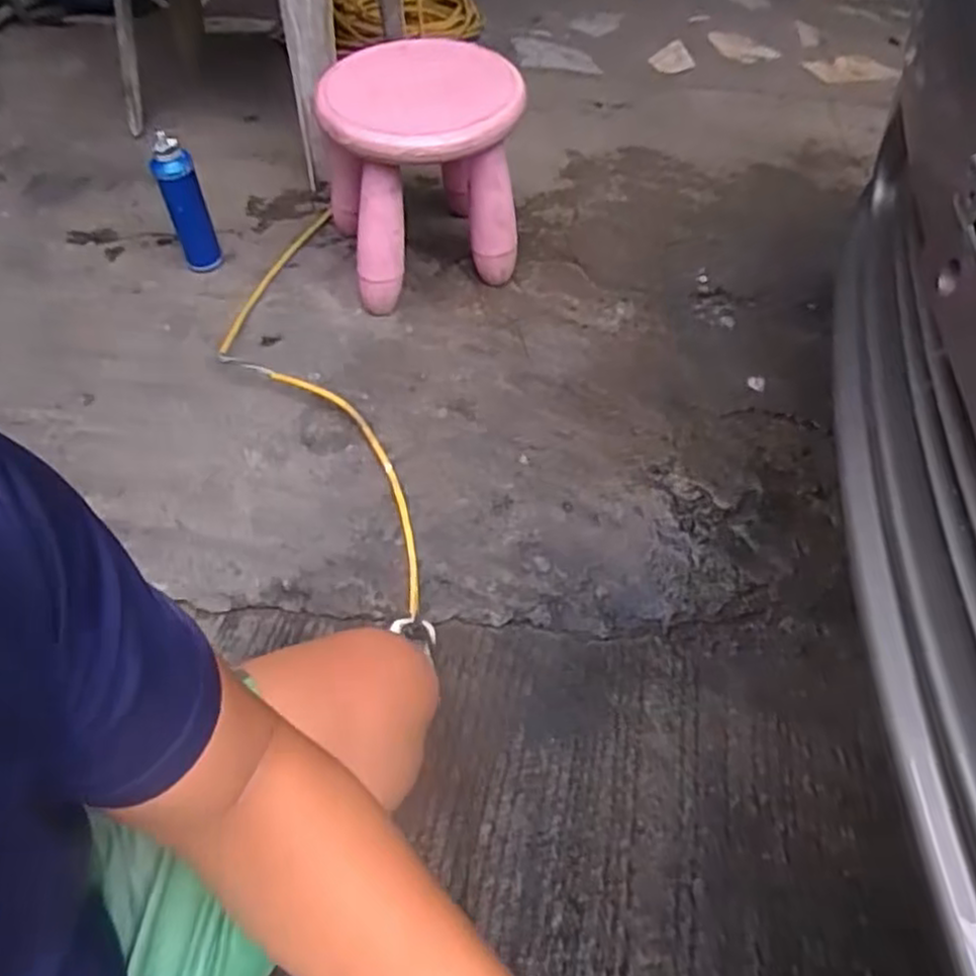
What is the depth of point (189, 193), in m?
1.18
